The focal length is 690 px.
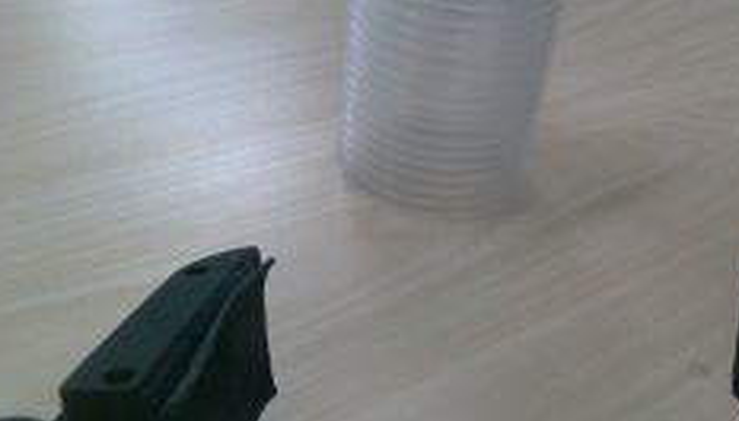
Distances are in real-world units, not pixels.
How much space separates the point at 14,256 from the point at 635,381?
18.8cm

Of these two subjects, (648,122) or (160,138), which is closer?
(160,138)

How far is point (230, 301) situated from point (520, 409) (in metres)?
0.119

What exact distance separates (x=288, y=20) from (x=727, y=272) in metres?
0.241

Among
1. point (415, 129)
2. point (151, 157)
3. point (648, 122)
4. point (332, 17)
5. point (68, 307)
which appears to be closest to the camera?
point (68, 307)

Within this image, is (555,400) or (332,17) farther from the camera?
(332,17)

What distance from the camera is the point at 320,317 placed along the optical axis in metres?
0.204

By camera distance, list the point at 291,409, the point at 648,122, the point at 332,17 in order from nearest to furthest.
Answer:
the point at 291,409 < the point at 648,122 < the point at 332,17

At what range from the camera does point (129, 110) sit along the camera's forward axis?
0.934 feet

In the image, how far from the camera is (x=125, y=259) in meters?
0.219

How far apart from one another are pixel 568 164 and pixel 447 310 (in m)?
0.101

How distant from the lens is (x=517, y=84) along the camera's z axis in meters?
0.220

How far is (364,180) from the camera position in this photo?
0.246 meters

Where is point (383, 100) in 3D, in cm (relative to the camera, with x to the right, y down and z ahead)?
(0.5, -3.5, 22.5)

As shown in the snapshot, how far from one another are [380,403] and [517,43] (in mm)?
114

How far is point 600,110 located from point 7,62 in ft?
0.844

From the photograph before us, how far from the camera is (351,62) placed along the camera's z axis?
0.233m

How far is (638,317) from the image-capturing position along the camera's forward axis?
0.211m

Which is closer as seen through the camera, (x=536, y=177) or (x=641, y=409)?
(x=641, y=409)

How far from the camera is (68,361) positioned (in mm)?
188

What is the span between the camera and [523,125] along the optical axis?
0.234 m

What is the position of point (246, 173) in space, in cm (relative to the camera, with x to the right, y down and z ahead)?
(-4.3, -1.3, 25.7)

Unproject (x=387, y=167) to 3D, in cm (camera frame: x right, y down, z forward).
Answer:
(0.7, -1.4, 23.7)
